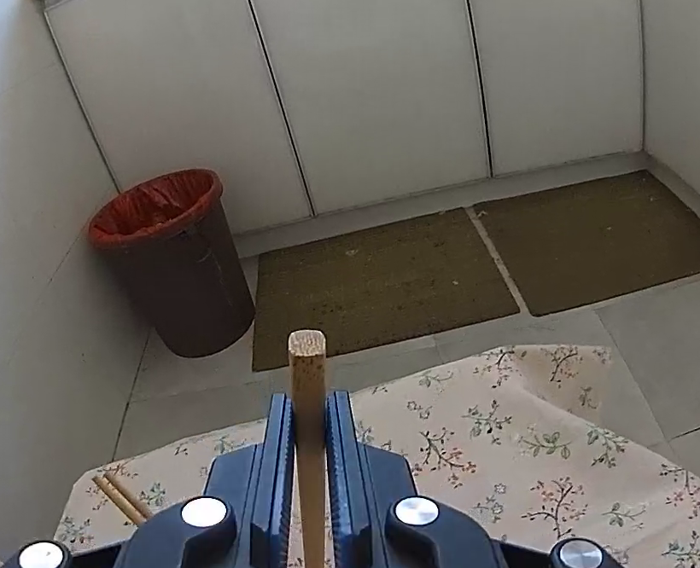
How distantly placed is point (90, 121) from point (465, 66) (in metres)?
0.767

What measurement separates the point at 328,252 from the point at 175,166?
38.2cm

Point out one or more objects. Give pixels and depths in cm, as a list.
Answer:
- wooden chopstick [306,426]: 11.7 cm
- desk [617,485]: 36.1 cm

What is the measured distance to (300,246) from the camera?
120.6 cm

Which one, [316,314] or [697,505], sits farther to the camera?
[316,314]

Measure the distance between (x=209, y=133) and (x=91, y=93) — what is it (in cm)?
26.2

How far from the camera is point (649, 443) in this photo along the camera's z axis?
641mm

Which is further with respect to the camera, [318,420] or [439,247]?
[439,247]

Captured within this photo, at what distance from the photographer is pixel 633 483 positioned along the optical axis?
0.358 m

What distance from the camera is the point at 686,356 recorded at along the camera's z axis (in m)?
0.733

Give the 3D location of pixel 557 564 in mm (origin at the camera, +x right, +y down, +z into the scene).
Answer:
(32, 42, 67)

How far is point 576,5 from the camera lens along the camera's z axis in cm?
88.5

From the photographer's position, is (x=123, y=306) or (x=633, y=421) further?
(x=123, y=306)

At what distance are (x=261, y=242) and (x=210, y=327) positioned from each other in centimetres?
29.5

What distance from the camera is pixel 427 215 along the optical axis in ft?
3.928

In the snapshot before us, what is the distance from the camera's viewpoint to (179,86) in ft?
3.073

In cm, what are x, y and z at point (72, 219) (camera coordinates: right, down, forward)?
(-49.9, -11.7, 85.1)

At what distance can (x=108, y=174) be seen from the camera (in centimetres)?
102.2
